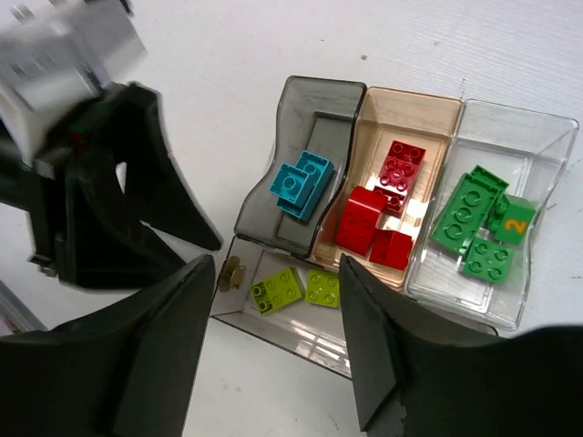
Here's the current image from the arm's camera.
[request] How wide is the yellow-green lego located at (278,290) where the fingers would close on it? Report lengths in cm.
[reply] I'd put it at 3.2 centimeters.
[request] what depth is the yellow-green lego located at (278,290) at
Report lengths in cm.
[reply] Approximately 35.1 centimeters.
